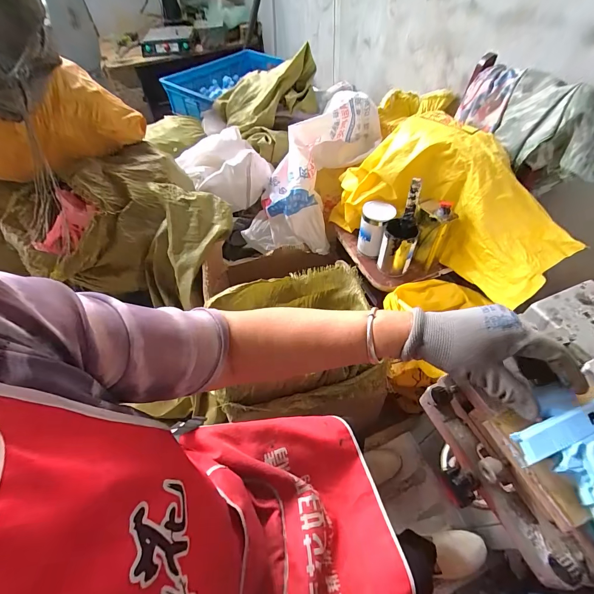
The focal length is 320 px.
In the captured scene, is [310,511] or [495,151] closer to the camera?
[310,511]

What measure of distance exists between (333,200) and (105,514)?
1379mm

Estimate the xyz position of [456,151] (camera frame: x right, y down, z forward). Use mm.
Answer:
(412, -375, 819)

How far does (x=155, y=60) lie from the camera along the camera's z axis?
2.18 metres

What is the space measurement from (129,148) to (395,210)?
35.45 inches

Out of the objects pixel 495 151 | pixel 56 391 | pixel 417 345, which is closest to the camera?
pixel 56 391

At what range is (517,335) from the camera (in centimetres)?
27.1

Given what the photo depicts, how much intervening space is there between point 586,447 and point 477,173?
0.74 m

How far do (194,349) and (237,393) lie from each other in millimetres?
458

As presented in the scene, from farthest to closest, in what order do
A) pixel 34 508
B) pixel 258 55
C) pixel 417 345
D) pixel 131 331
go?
pixel 258 55 → pixel 417 345 → pixel 131 331 → pixel 34 508

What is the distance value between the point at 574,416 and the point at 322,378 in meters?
0.55

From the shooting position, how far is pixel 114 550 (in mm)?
191

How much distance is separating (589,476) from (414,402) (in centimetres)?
86.5

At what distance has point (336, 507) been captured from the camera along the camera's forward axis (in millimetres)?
550

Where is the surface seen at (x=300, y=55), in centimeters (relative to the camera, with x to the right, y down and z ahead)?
(1.6, -107.0, 140.8)

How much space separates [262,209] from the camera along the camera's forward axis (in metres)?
1.34

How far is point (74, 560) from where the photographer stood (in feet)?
0.56

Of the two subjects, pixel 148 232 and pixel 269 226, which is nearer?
pixel 148 232

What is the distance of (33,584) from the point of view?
15.0 cm

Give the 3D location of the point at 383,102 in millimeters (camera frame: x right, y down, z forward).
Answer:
(349, -789, 1290)

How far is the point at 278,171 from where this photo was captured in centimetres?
126.5

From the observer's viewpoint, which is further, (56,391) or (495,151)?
(495,151)

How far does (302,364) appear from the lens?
0.35 m
